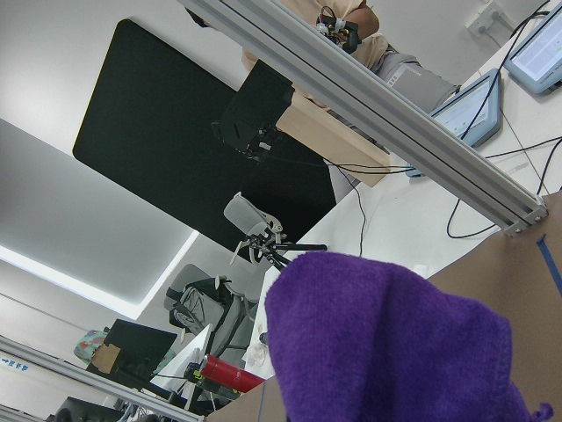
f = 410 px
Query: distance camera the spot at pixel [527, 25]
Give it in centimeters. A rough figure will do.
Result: About 105 cm
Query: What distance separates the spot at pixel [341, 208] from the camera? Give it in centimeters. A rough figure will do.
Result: About 152 cm
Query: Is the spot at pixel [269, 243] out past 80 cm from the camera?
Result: Yes
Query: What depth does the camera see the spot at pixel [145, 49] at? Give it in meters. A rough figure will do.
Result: About 2.45 m
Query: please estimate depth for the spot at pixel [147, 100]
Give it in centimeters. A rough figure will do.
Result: About 265 cm
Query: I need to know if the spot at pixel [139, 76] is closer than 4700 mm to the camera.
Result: Yes
